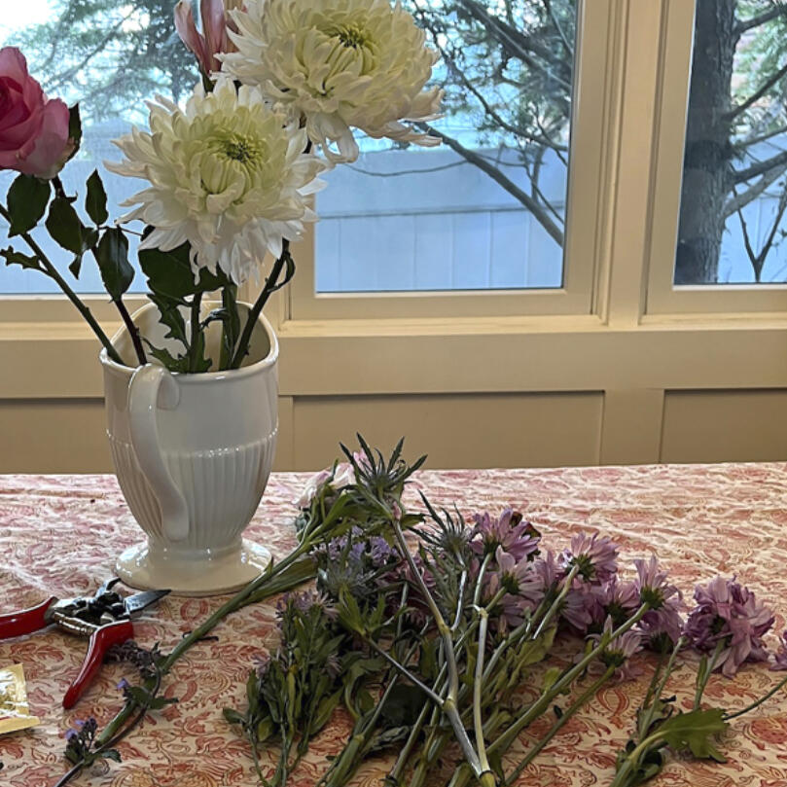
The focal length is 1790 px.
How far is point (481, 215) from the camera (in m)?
2.378
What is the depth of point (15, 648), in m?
1.314
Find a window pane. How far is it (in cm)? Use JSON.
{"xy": [479, 126], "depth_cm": 234.0}
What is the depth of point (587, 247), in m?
2.348
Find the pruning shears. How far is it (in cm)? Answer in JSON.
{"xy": [64, 617], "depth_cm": 133.2}
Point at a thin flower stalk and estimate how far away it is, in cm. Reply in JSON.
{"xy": [30, 245], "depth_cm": 132.8}
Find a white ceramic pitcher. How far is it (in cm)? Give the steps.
Pixel: (193, 460)
Edges: (150, 304), (193, 591)
Size in pixels = √((193 − 150)² + (591 − 304)²) = 290 px
True size ≈ 22.6 cm
Distance from the camera = focal length × true size ÷ size in pixels = 1790 × 22.6 ÷ 290 = 139.5 cm
